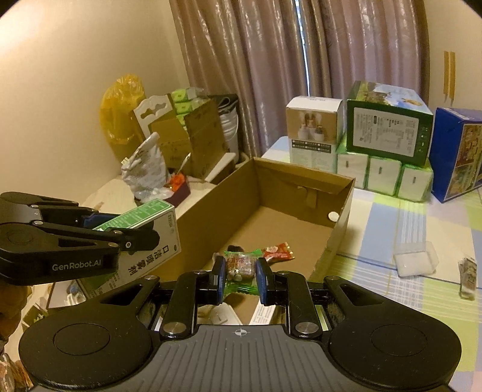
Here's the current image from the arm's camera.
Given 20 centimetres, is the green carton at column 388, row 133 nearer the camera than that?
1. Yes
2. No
2
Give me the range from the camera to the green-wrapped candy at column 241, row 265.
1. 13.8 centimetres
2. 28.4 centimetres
1
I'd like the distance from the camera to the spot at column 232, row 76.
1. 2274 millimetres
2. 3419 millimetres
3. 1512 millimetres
3
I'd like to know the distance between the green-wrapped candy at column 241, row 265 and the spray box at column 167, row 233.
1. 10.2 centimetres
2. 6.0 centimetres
1
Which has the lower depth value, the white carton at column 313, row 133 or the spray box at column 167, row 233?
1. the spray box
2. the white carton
1
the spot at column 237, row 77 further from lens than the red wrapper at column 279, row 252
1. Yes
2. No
1
